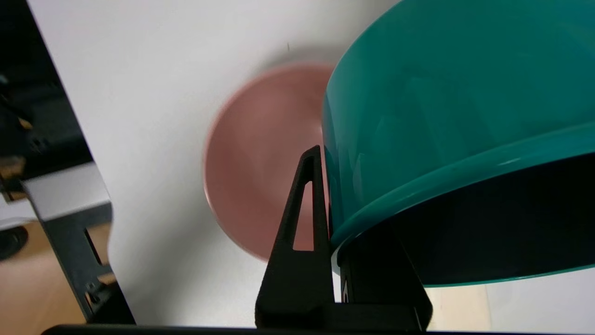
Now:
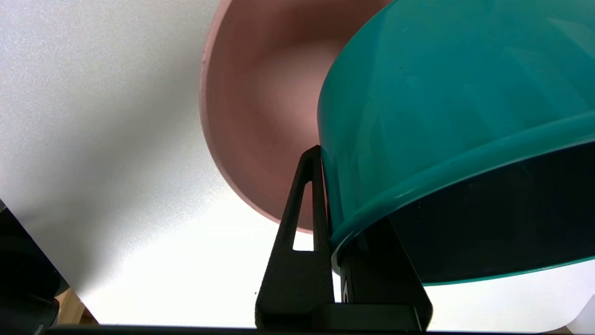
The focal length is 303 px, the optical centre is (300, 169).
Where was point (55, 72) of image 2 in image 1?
[158, 185]
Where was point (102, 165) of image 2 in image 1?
[181, 245]
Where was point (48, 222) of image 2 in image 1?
[143, 294]
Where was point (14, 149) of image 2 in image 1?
[129, 239]
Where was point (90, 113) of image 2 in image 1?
[176, 208]
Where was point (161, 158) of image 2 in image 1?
[220, 235]
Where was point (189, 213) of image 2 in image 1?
[241, 278]
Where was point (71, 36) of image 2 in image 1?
[169, 163]
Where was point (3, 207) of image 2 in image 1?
[115, 286]
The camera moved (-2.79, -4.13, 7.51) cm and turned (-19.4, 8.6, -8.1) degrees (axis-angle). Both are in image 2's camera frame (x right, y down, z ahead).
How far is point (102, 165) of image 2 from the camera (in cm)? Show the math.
Match in image 1: (181, 245)
Lens distortion: small
With the camera's turn undone = (181, 245) rotated by (19.4, -8.6, 8.1) degrees = (124, 121)
Parallax in y = 121 - 165 = -44 px
Pixels from centre = 121 - 169 = -48 px
Depth = (focal length * move down - pixels from centre * move ahead) / parallax = (303 * (-4.13) - (-48) * 7.51) / (-44) = (-1251.39 - (-360.48)) / (-44) = -890.91 / (-44) = 20.2 cm
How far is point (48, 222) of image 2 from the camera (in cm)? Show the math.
Match in image 1: (143, 294)
Lens distortion: small
With the camera's turn undone = (143, 294) rotated by (19.4, -8.6, 8.1) degrees = (84, 165)
Parallax in y = 165 - 222 = -57 px
Pixels from centre = 165 - 169 = -4 px
Depth = (focal length * move down - pixels from centre * move ahead) / parallax = (303 * (-4.13) - (-4) * 7.51) / (-57) = (-1251.39 - (-30.04)) / (-57) = -1221.35 / (-57) = 21.4 cm
